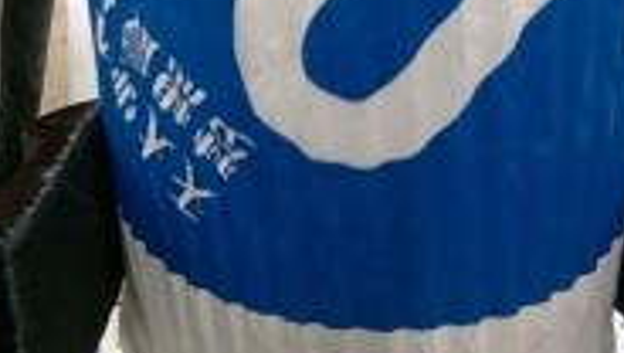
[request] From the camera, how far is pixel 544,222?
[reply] Close to 3.1 in.
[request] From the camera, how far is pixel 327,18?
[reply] Close to 2.6 in.
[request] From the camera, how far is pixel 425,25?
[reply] Close to 2.6 in.
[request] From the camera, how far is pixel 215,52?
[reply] Close to 2.8 in.
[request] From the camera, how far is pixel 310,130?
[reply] Close to 2.8 in.
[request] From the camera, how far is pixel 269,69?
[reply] Close to 2.7 in.
